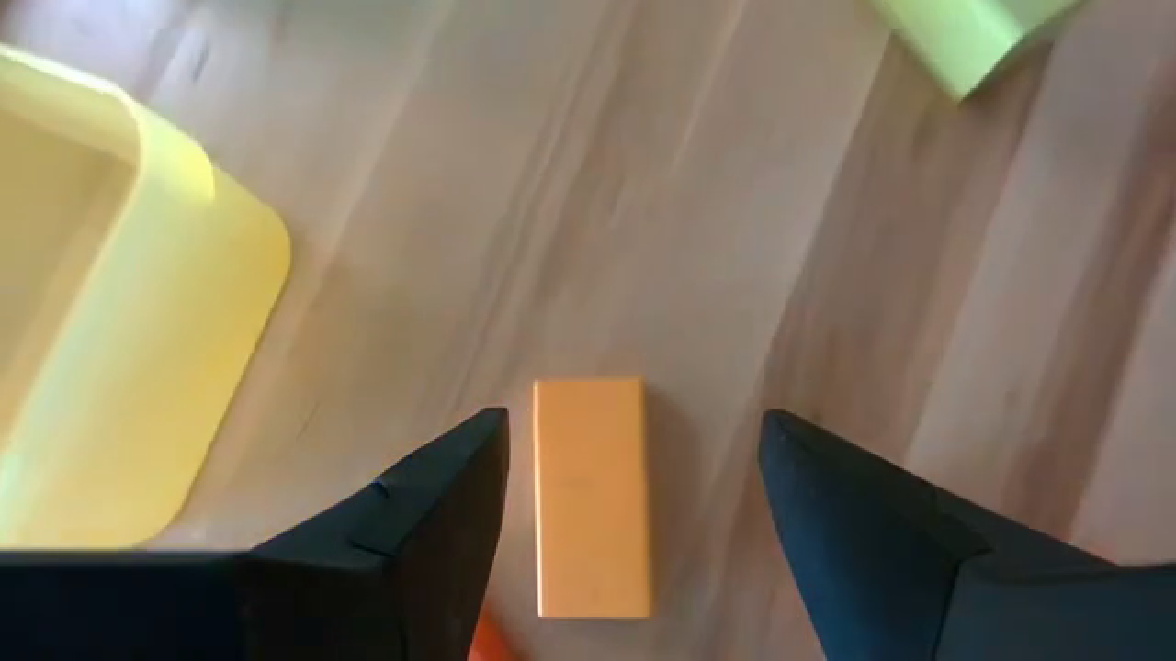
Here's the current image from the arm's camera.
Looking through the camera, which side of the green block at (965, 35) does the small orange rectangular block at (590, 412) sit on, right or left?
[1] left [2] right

1

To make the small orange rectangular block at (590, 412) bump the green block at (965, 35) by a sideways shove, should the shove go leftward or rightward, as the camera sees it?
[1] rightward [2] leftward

1

